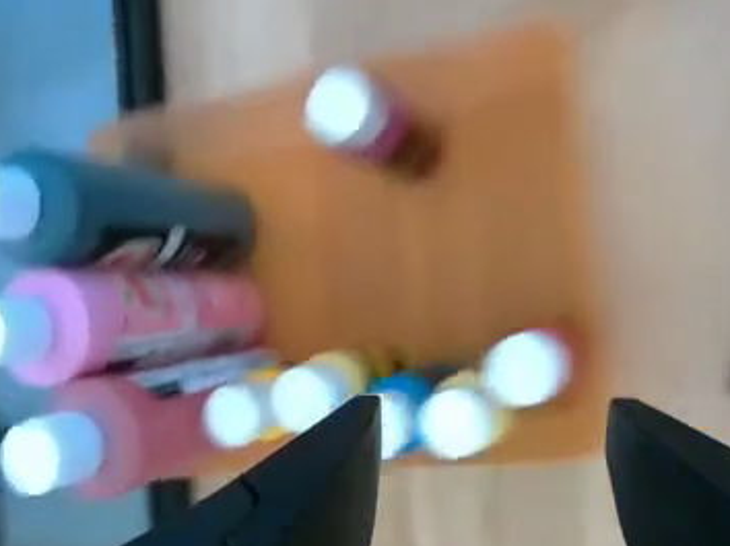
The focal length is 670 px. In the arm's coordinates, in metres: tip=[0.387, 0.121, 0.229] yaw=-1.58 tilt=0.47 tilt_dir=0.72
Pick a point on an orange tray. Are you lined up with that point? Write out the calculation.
Orange tray: at (436, 262)
Spot straight below the gripper: (605, 344)
Gap right in the image ≈ -0.088 m
Gap up in the image ≈ 0.043 m
Image right, in the arm's axes = (cos(yaw), sin(yaw)) = (cos(-1.58), sin(-1.58)) = (-0.009, -1.000)
Image up, in the arm's axes = (-sin(yaw), cos(yaw)) = (1.000, -0.009)
Move = gap right × image right + gap up × image up = -0.088 × (-0.009, -1.000) + 0.043 × (1.000, -0.009) = (0.044, 0.088) m
Goal = tip + move = (0.387, 0.121) + (0.044, 0.088) = (0.431, 0.209) m
Distance to move = √(0.044² + 0.088²) = 0.098 m
Lined up (within 0.02 m)? 0.098 ≥ 0.02, so no
